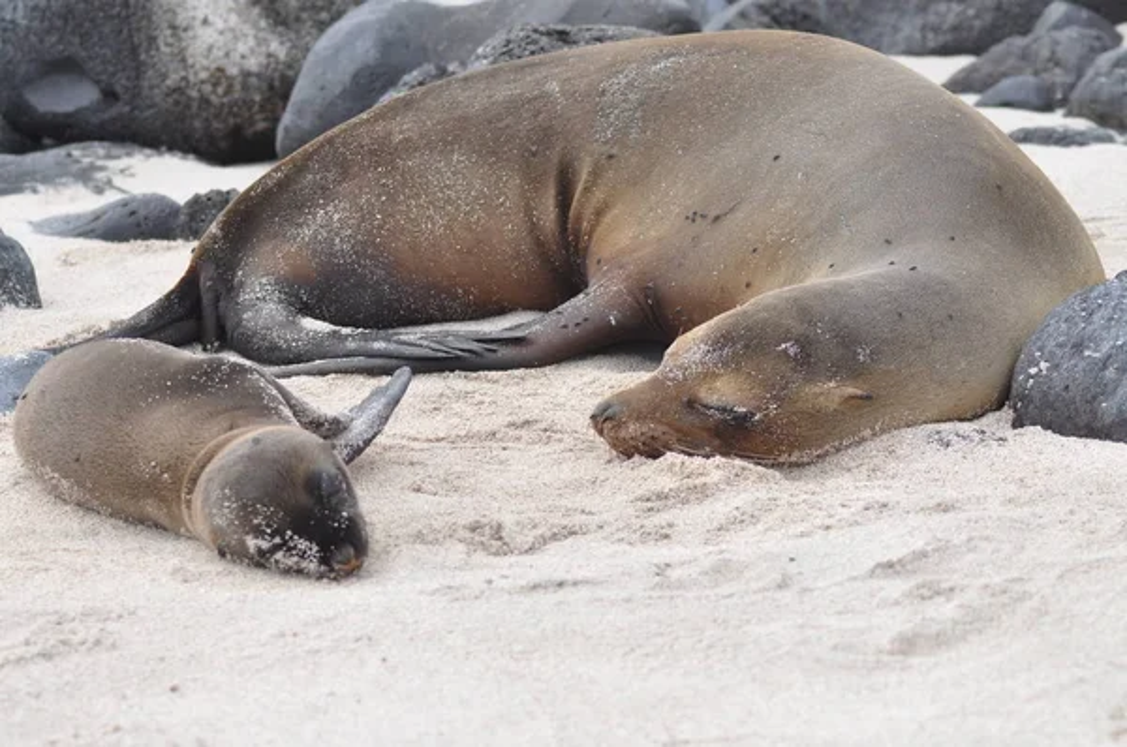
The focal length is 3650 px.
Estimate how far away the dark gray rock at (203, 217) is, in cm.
1534.4
